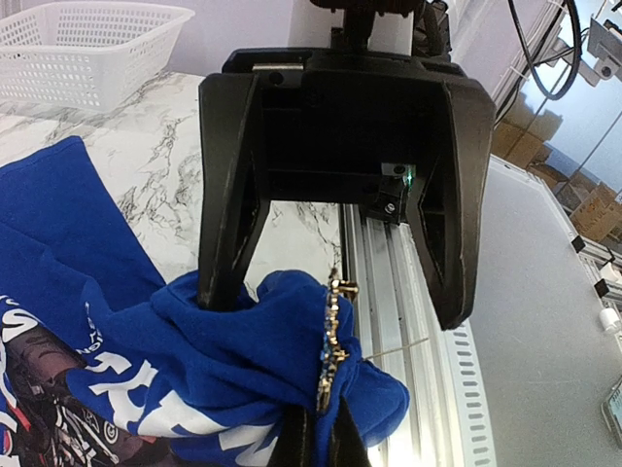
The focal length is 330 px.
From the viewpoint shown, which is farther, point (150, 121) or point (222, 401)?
point (150, 121)

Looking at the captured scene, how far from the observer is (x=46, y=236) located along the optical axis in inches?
8.47

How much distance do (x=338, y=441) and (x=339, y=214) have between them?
0.295m

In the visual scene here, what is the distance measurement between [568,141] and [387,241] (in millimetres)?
2934

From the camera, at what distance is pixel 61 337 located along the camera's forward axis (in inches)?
6.71

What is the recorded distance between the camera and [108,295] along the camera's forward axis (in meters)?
0.211

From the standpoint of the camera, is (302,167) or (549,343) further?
(549,343)

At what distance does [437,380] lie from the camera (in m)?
0.252

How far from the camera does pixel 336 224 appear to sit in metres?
0.336

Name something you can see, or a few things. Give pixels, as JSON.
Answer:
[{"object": "brooch", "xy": [332, 341]}]

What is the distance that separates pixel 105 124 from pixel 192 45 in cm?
25.5

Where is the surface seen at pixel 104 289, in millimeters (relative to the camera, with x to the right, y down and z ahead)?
(-162, 38, 212)

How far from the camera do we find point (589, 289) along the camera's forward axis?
440mm

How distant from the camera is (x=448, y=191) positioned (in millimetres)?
100

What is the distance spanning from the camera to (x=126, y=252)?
0.238 metres

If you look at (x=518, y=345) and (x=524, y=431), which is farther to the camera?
(x=518, y=345)

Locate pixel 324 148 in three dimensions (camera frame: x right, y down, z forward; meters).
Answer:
(0.003, -0.038, 0.132)

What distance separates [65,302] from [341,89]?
229 millimetres
